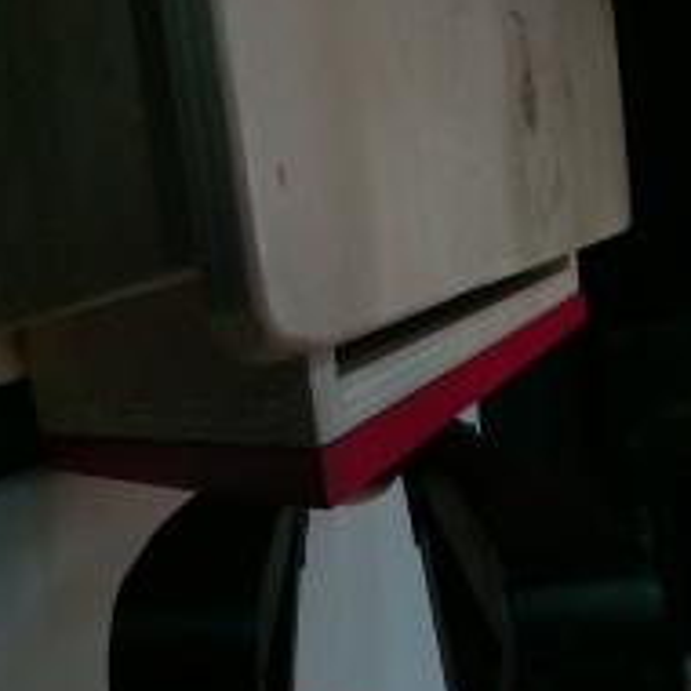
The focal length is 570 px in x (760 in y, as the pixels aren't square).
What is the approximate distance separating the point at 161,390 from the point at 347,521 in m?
0.148

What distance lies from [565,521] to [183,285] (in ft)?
0.213

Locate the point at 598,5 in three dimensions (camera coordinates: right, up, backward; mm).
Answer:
(70, 71, -157)

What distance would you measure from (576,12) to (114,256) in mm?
120

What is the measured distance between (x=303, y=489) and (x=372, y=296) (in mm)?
25

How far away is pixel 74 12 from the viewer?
0.082 metres

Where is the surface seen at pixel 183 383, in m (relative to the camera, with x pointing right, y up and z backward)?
(-0.028, -0.005, -0.096)

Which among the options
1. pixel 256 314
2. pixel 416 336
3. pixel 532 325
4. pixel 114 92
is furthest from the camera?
pixel 532 325

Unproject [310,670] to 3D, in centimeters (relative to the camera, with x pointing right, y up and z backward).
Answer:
(-1.3, -9.3, -21.5)

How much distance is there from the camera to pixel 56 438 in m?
0.131

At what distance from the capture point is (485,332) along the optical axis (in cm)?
11.9

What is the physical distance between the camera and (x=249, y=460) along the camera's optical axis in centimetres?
8.9

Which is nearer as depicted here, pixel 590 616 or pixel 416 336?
pixel 590 616

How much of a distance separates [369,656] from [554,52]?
192mm

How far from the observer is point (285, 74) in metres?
0.060

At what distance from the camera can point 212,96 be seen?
0.055 meters

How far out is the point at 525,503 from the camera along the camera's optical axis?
0.089 meters

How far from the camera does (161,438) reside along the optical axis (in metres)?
0.103

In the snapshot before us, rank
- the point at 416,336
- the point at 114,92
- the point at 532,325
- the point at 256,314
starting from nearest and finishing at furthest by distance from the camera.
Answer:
the point at 256,314 → the point at 114,92 → the point at 416,336 → the point at 532,325

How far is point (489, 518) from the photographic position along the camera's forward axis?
3.39 inches

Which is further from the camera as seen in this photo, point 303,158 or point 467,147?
point 467,147

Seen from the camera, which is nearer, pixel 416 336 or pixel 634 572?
pixel 634 572

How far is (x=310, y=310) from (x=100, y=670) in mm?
131
